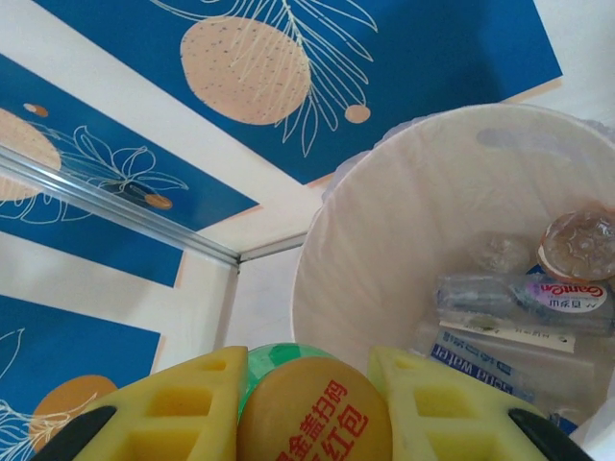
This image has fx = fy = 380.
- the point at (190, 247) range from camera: 95 centimetres
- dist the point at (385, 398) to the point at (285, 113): 51 centimetres
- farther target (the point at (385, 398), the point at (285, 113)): The point at (285, 113)
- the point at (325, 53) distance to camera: 44 centimetres
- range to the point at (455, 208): 40 centimetres
